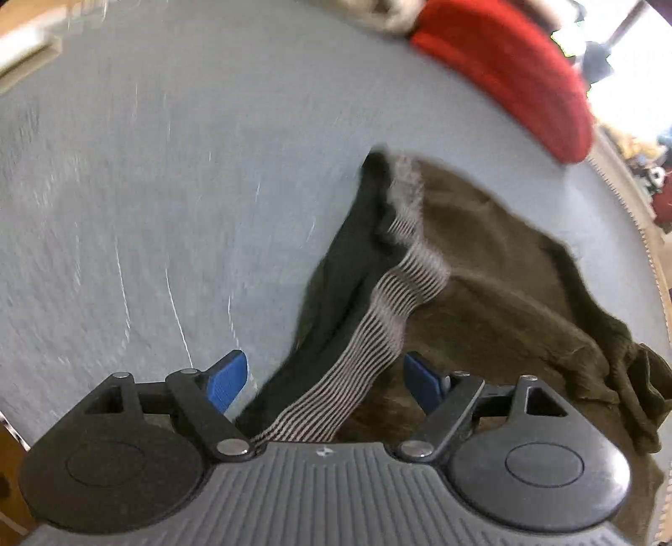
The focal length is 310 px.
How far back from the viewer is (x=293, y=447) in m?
0.063

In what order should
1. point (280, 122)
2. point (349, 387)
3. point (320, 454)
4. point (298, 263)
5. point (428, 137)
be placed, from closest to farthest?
point (320, 454)
point (349, 387)
point (298, 263)
point (280, 122)
point (428, 137)

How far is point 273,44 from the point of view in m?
0.365

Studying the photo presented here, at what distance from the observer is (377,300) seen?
0.606 feet

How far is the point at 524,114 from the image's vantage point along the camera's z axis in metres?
0.656

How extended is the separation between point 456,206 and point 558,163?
27.66 inches

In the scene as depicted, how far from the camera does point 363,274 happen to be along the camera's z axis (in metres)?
0.204

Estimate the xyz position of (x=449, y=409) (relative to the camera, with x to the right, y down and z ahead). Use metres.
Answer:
(0.033, 0.034, 0.079)

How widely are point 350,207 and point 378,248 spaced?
0.051 meters

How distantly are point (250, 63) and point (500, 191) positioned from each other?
15.51 inches

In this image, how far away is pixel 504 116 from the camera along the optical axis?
63.5 centimetres

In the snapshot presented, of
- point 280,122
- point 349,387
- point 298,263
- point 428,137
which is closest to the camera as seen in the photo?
point 349,387

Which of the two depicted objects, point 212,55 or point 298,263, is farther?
point 212,55

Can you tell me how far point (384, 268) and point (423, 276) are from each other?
1.18 inches

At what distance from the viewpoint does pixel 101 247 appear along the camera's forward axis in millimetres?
167

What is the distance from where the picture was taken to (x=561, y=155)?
67.8cm

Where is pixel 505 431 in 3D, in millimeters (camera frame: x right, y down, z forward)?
(43, 36, 63)

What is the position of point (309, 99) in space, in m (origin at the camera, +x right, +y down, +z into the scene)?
(-0.025, -0.213, 0.312)

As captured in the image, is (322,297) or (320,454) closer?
(320,454)

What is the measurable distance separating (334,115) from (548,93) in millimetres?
703

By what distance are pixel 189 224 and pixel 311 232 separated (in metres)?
0.088

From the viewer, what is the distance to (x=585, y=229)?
525 millimetres

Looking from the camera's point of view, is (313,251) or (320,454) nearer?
(320,454)
